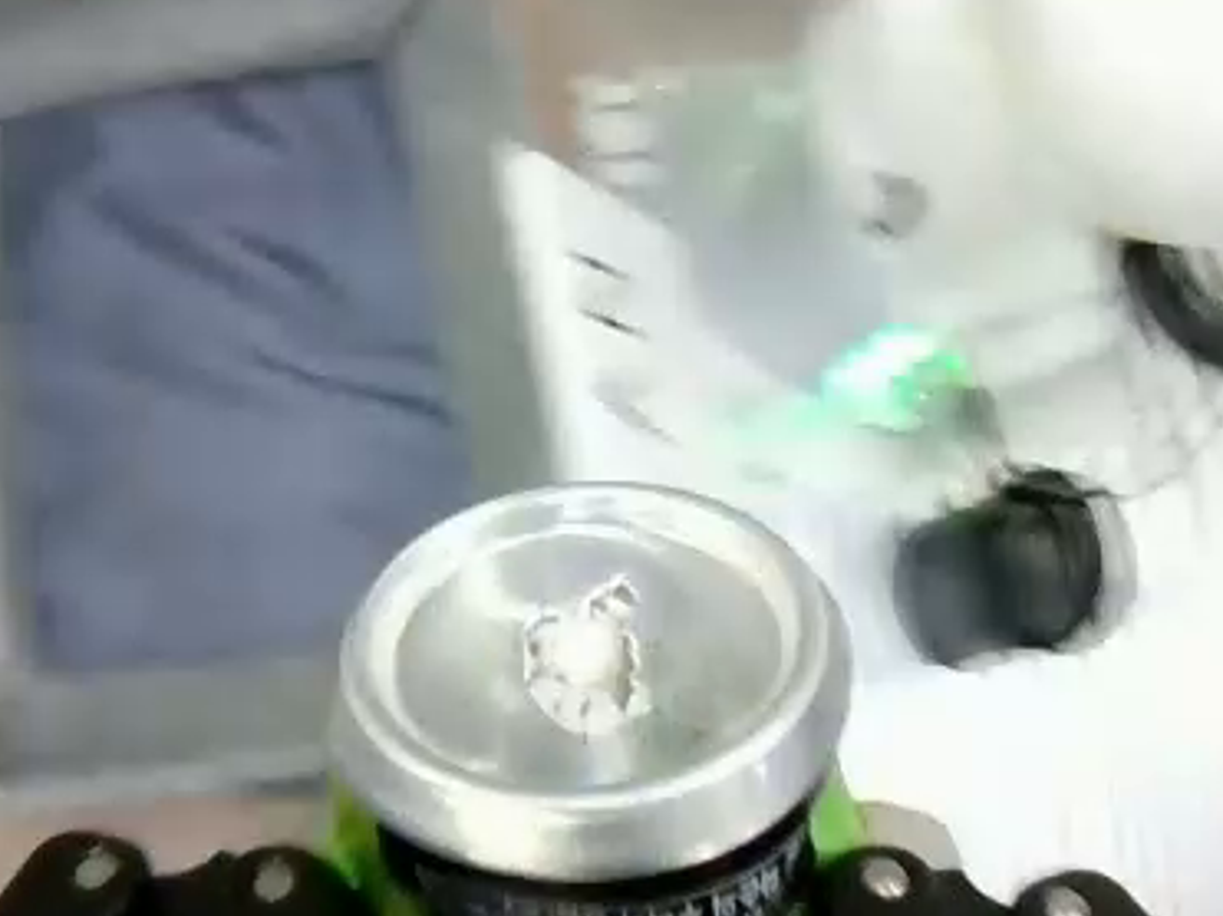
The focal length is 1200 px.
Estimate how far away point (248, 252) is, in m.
0.449
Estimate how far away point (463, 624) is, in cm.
12.2
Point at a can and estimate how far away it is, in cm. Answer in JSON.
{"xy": [601, 673], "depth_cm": 11.4}
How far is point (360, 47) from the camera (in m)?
0.467
